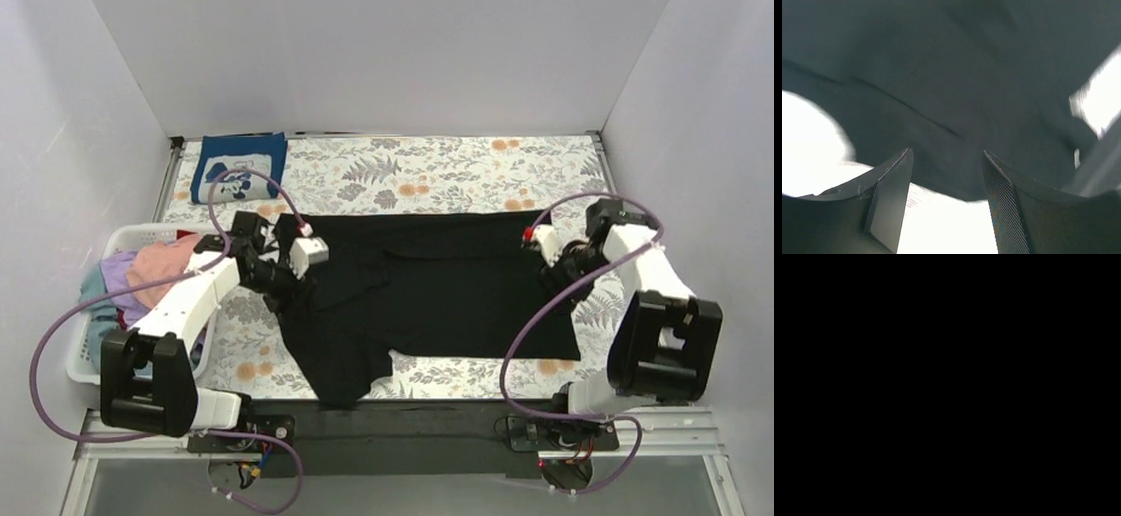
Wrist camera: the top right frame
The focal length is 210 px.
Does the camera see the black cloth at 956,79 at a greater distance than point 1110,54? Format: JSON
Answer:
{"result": false}
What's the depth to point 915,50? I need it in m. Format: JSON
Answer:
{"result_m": 0.247}
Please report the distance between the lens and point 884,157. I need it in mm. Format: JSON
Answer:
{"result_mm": 253}
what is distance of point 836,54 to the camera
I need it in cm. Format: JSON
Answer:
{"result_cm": 22.1}
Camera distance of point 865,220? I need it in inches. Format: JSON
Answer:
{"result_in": 2.7}
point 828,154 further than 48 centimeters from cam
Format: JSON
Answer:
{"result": false}
